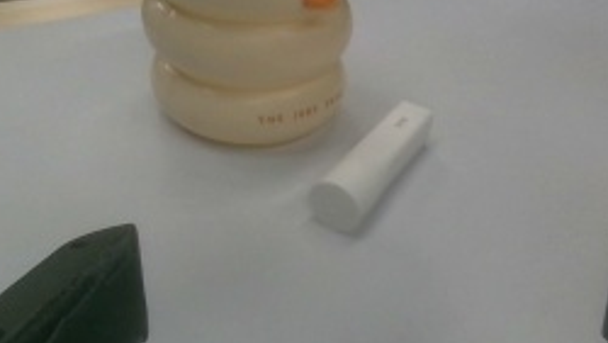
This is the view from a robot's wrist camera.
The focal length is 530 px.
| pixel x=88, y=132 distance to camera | 0.273 m |
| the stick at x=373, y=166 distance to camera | 0.233 m |
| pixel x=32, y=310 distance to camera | 0.065 m |
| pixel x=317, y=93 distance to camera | 0.263 m |
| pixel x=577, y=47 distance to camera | 0.401 m |
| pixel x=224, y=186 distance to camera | 0.247 m |
